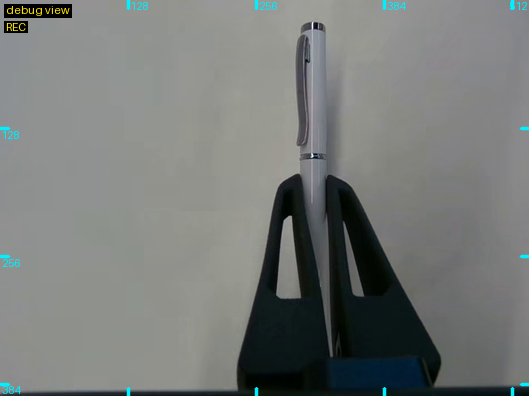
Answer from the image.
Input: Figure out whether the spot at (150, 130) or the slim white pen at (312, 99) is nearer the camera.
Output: slim white pen at (312, 99)
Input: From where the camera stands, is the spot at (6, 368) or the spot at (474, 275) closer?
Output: spot at (474, 275)
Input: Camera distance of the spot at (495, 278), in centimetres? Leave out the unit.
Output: 14.4
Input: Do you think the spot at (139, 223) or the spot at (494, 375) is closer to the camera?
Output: spot at (494, 375)
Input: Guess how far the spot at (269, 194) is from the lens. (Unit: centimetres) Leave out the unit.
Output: 16.7
